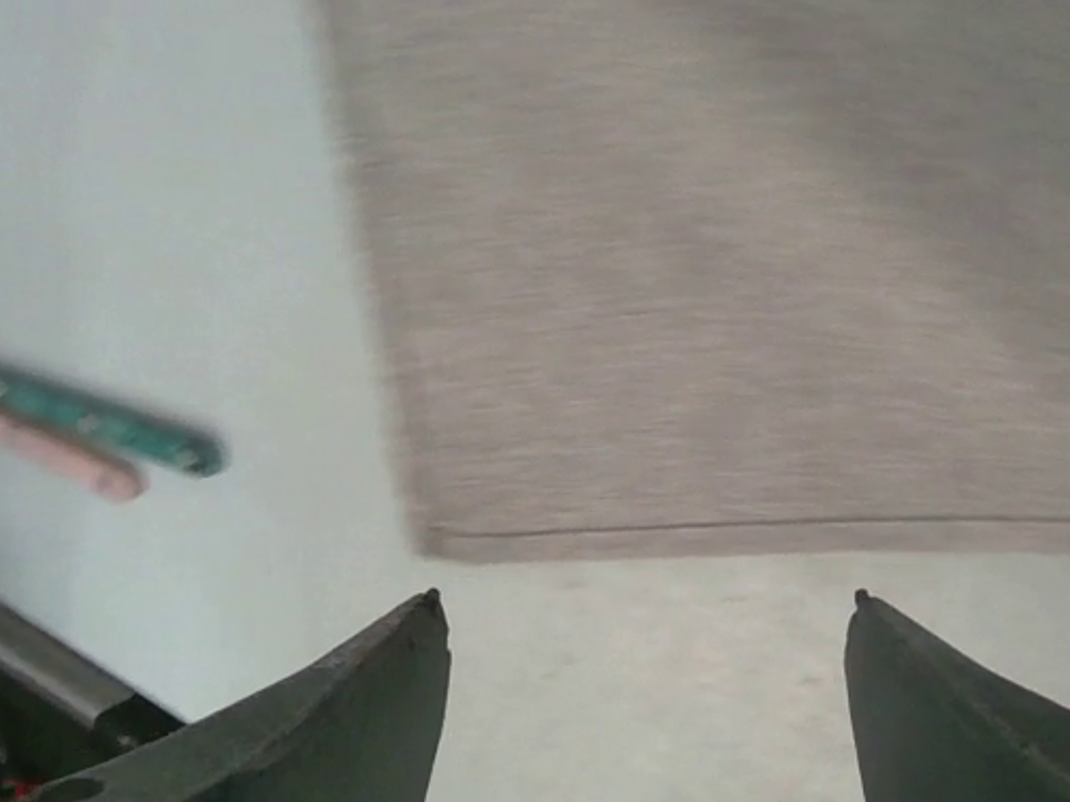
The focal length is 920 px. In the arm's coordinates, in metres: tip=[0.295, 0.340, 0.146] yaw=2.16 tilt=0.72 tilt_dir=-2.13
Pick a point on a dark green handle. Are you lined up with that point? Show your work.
Dark green handle: pixel (109, 425)
Going straight down, the gripper lands at: (795, 466)
Gap right in the image ~ -0.258 m
Gap up in the image ~ 0.001 m
Image right, in the arm's axes = (cos(yaw), sin(yaw)) = (cos(2.16), sin(2.16)) = (-0.556, 0.831)
Image up, in the arm's axes = (-sin(yaw), cos(yaw)) = (-0.831, -0.556)
Move = gap right * image right + gap up * image up = -0.258 * (-0.556, 0.831) + 0.001 * (-0.831, -0.556) = (0.143, -0.215) m
New position = tip + move = (0.295, 0.340) + (0.143, -0.215) = (0.438, 0.125) m
Length of the move = sqrt(0.143**2 + (-0.215)**2) = 0.258 m
Lined up (within 0.02 m)? 0.258 >= 0.02, so no
